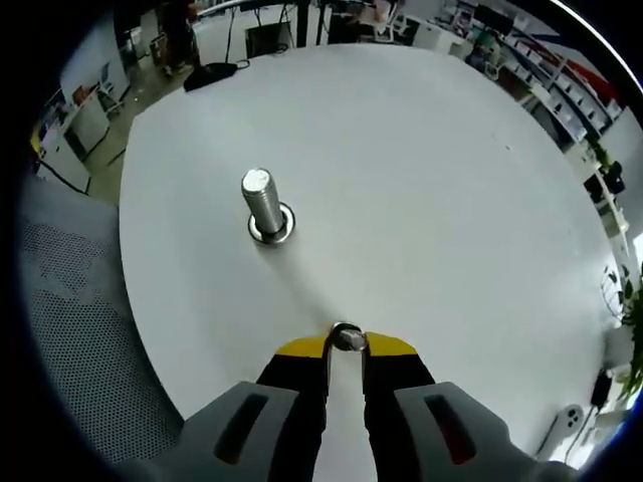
Prompt: Which sits in front relative to the camera, the stud at [263, 206] or pixel [415, 185]?
Response: The stud at [263, 206], I think.

Prompt: Which is further into the scene, pixel [354, 231] or pixel [341, 74]?
Response: Pixel [341, 74] is deeper.

Prompt: Quick check: how far is pixel [515, 284] from pixel [415, 185]?
Response: Straight line: 16.4 centimetres.

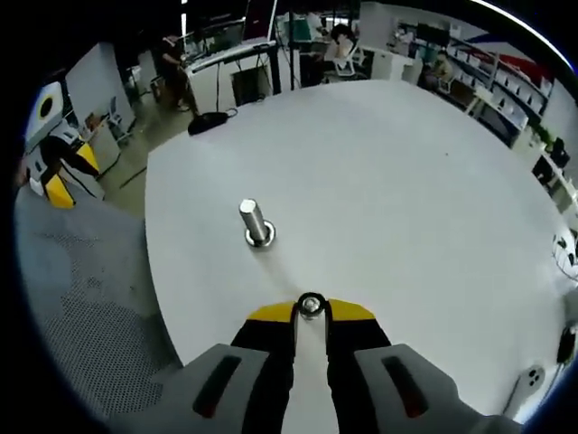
Prompt: Which sits in front relative to the camera, the white table at [406, 181] or the threaded stud at [256, 222]?
Response: The threaded stud, I think.

Prompt: Which is further into the scene, the washer at [311, 306] or pixel [433, 83]?
Response: Pixel [433, 83] is deeper.

Prompt: Quick check: how far is the threaded stud at [256, 222] from the white table at [406, 181]?
Response: Straight line: 24.8 centimetres.

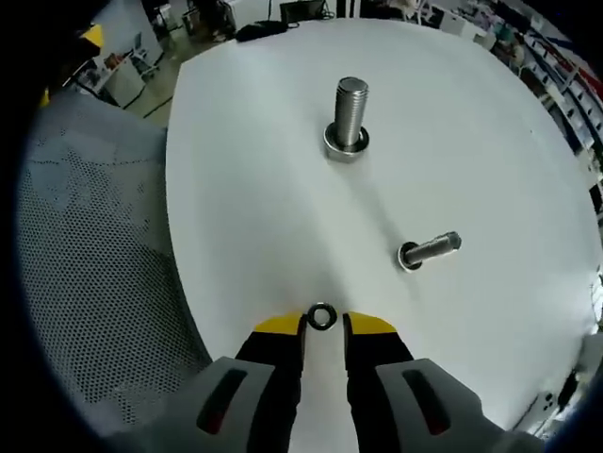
Prompt: Which sits in front relative to the camera, the white table at [264, 208] or the thin stud at [431, 248]?
Response: The thin stud, I think.

Prompt: Which is further into the scene, the thick stud at [350, 115] or pixel [322, 98]?
Response: Pixel [322, 98] is deeper.

Prompt: Quick check: how far is pixel [322, 98] from the thin stud at [431, 248]?
Response: Straight line: 17.9 centimetres.

